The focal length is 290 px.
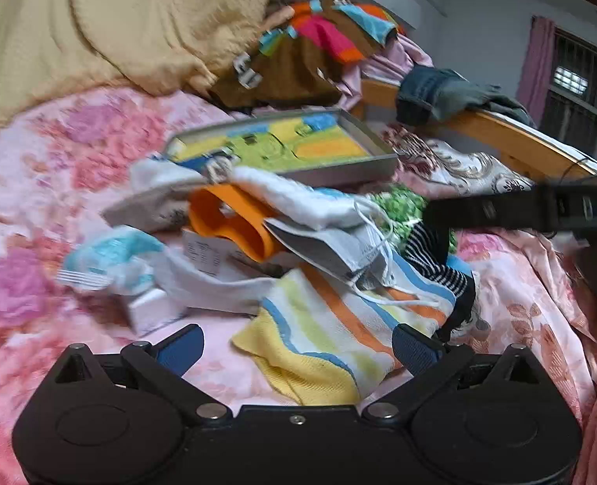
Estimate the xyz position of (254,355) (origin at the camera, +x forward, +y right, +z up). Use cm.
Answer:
(20.0, -3.2, -8.2)

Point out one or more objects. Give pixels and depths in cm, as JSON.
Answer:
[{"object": "tan quilted blanket", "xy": [118, 38], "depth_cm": 54.8}, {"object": "pink floral bedspread", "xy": [79, 151], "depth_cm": 43.5}, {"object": "black-and-white striped sock", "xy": [431, 248], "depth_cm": 27.2}, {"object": "wooden rail", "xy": [501, 137], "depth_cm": 42.5}, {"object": "small white box", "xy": [150, 311], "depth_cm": 20.1}]

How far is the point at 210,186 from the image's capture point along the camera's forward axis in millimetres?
247

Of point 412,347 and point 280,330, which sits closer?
point 412,347

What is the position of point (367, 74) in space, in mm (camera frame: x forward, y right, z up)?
(605, 164, 404)

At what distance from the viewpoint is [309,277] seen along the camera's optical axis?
8.63 inches

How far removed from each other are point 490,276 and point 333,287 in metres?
0.188

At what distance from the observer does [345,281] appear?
199mm

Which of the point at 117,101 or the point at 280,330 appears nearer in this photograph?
the point at 280,330

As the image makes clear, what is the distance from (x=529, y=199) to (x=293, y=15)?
808 millimetres

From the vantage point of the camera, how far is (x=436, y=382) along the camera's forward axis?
6.9 centimetres

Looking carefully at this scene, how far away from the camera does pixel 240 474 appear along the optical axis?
39 millimetres

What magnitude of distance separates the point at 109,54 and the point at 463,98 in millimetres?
827

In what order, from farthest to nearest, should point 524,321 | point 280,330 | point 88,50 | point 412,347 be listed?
point 88,50 > point 524,321 > point 280,330 > point 412,347

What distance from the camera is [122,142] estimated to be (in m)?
0.499

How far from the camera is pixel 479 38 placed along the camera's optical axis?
6.059ft

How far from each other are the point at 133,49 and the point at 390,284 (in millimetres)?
830

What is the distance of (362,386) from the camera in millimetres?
164
